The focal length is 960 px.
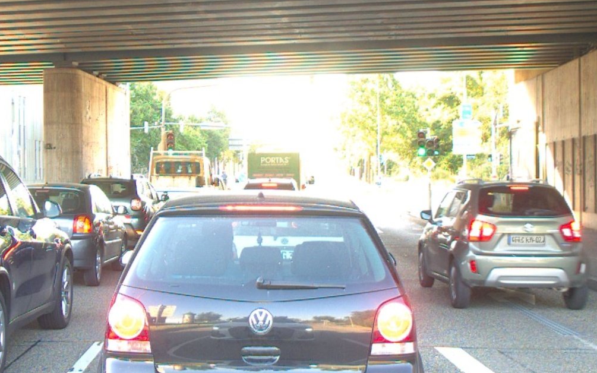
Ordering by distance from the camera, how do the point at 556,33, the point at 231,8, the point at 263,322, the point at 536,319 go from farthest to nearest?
the point at 556,33 > the point at 231,8 > the point at 536,319 > the point at 263,322

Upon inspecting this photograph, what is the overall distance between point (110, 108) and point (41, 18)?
41.9ft

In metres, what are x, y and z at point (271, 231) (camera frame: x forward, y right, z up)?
(4.50, -0.13, -0.20)

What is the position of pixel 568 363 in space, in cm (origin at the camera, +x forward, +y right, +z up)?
(851, 234, -146)

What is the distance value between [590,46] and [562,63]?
89 centimetres

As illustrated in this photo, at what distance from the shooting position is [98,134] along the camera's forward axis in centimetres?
3251

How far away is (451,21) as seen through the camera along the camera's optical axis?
941 inches

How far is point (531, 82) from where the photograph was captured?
110 feet

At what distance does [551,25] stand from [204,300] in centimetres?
2161

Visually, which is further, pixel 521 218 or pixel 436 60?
pixel 436 60

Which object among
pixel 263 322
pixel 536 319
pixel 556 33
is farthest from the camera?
pixel 556 33

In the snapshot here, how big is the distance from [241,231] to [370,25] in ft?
66.3

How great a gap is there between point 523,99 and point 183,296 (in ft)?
104

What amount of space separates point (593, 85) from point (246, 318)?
935 inches

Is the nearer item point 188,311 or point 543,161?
point 188,311

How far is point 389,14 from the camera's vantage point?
2228cm

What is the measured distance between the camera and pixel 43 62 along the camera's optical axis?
3063cm

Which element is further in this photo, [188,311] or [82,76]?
[82,76]

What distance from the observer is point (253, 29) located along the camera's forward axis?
24.7m

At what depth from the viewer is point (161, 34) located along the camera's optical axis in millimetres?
25124

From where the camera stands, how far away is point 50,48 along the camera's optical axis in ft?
89.2

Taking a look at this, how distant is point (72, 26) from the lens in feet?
76.6

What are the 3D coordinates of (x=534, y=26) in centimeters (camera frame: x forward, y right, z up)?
(2486, 601, 391)
